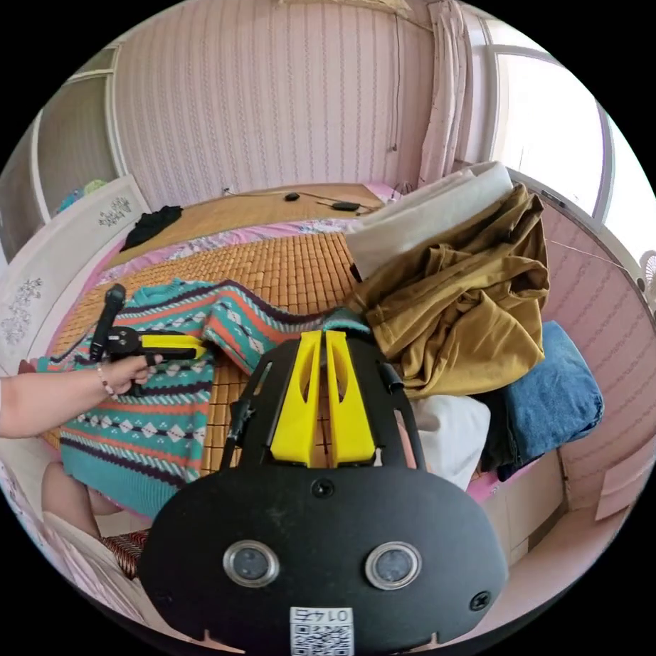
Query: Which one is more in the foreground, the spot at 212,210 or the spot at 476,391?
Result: Out of the spot at 212,210 and the spot at 476,391, closest to the camera is the spot at 476,391.
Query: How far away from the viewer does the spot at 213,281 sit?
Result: The camera sees the spot at 213,281 at a depth of 564 millimeters.
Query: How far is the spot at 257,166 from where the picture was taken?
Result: Along the camera's viewing axis, the spot at 257,166 is 1261 millimeters out.
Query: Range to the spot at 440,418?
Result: The spot at 440,418 is at a depth of 211 millimeters.
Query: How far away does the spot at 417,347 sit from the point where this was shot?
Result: The spot at 417,347 appears at a camera distance of 252 millimeters.
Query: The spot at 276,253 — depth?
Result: The distance between the lens and the spot at 276,253 is 659 millimeters.
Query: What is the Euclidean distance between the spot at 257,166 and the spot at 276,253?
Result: The spot at 276,253 lies at a distance from the spot at 257,166 of about 1276 millimeters.
